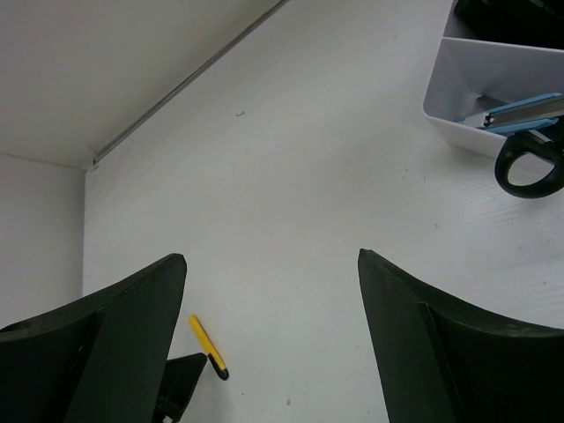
> lateral offset of the scissors located at [531, 122] from the gripper fingers?
14.4 cm right
> What's the approach distance from the fingertips to the scissors located at [531, 122]?
8.0 cm
> Estimate the distance from the fingertips to the silver blade located at [551, 107].
16.8 cm
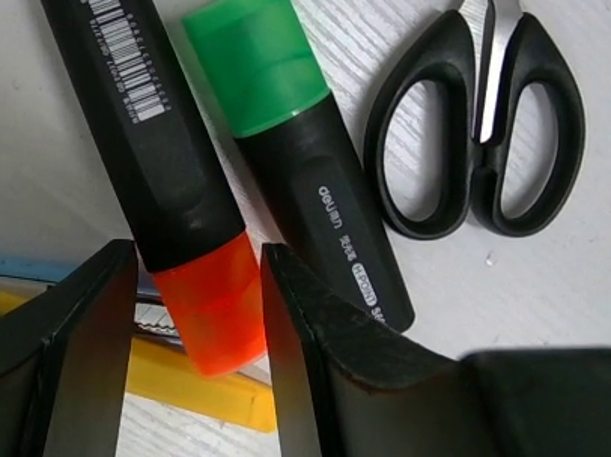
> lateral offset of the black-handled scissors located at [521, 56] from the gripper fingers?
8.7 cm right
> What's the approach distance from the fingertips to the black-handled scissors located at [521, 56]?
4.4 cm
> Estimate the distance from the fingertips to the orange highlighter located at [140, 108].
3.9 cm
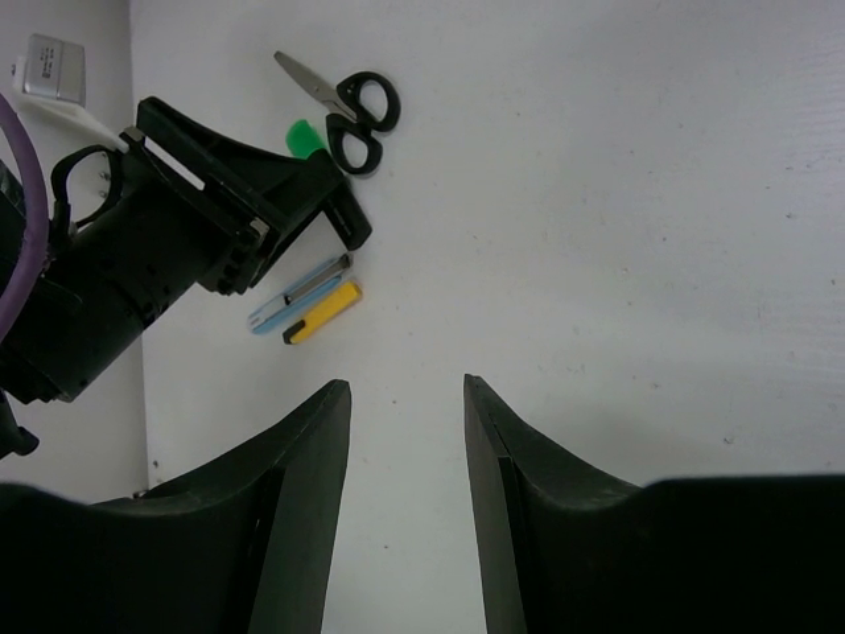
> lateral offset of the scissors located at [350, 118] from the gripper fingers?
4.3 cm left
> What's the approach distance from the fingertips to the scissors located at [350, 118]?
24.5 cm
